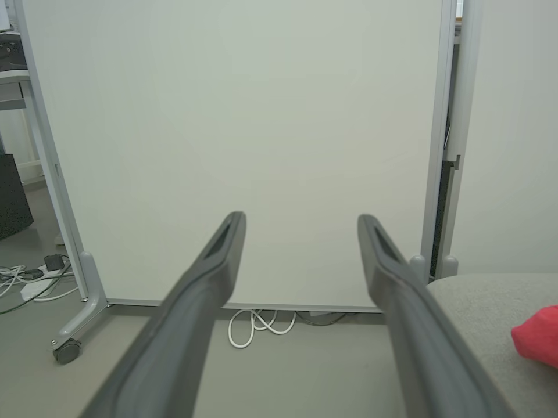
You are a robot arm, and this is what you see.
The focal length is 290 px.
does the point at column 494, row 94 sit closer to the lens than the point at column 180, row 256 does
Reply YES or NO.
YES
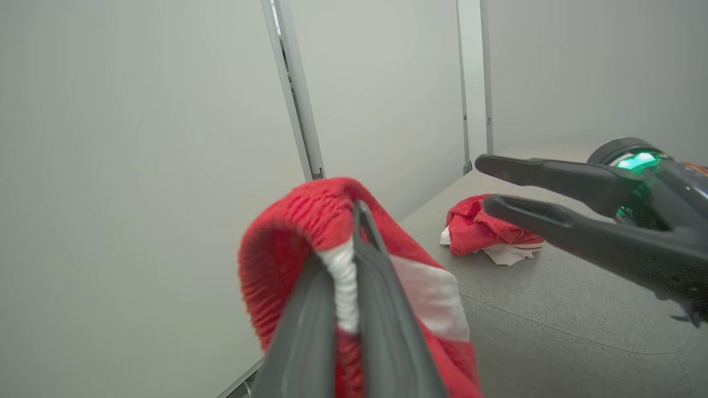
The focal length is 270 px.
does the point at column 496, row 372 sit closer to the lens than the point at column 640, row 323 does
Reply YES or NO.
NO
